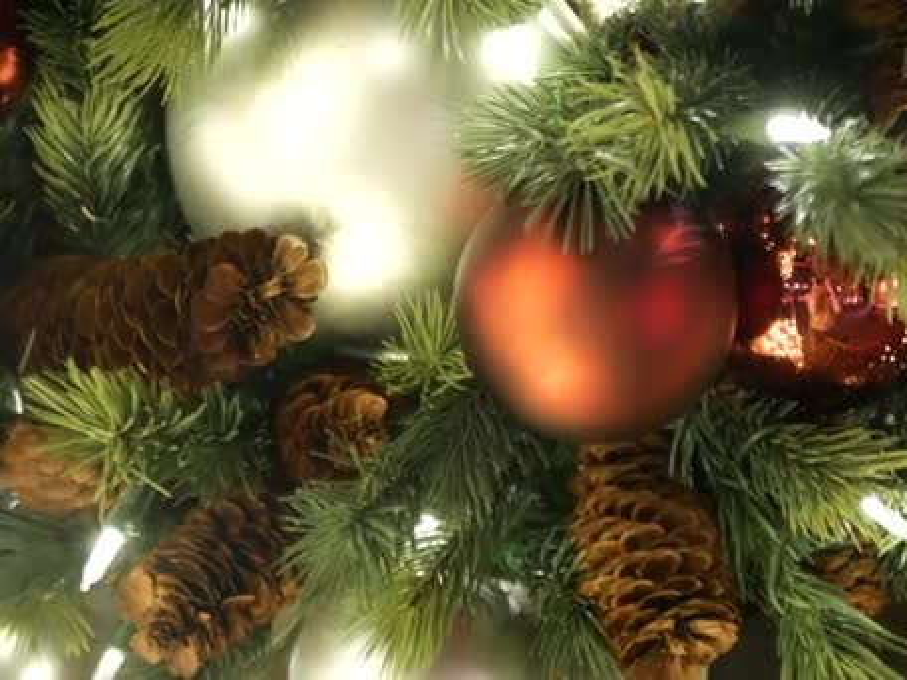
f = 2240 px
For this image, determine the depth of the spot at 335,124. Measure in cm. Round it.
approximately 71 cm
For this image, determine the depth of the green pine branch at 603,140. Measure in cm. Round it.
approximately 64 cm
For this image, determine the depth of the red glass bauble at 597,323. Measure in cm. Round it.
approximately 64 cm
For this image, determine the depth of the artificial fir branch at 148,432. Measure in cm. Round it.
approximately 69 cm
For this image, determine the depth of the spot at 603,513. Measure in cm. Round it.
approximately 68 cm
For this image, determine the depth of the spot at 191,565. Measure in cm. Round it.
approximately 69 cm
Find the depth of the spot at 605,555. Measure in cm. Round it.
approximately 67 cm
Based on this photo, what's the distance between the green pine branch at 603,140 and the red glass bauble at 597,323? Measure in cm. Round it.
approximately 5 cm
